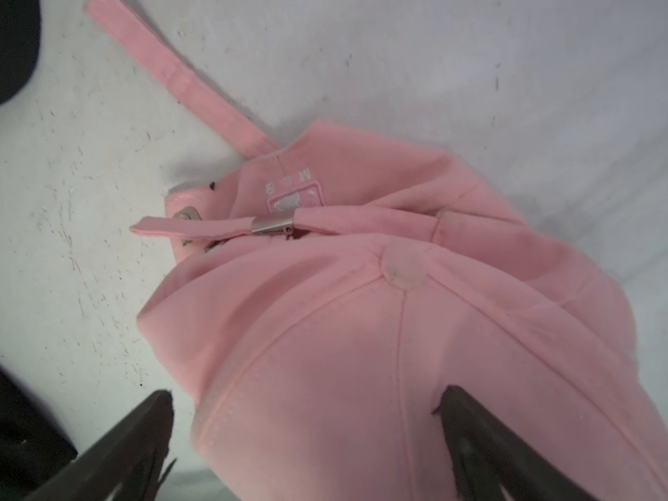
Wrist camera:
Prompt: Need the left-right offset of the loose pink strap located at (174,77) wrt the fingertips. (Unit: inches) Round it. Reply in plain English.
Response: Relative to the jaws, the side-to-side position of the loose pink strap located at (174,77) is 3in left.

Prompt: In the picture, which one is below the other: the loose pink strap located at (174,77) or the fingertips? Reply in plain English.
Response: In the picture, the fingertips are below the loose pink strap located at (174,77).

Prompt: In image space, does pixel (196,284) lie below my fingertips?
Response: No.

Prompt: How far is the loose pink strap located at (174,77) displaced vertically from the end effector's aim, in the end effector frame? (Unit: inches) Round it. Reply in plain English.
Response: In the wrist view, the vertical jog that puts the tool tip in line with the loose pink strap located at (174,77) is 4in up.

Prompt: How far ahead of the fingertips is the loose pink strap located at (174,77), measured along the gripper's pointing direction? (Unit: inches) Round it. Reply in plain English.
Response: To be level with the loose pink strap located at (174,77), the gripper must still advance 4in.

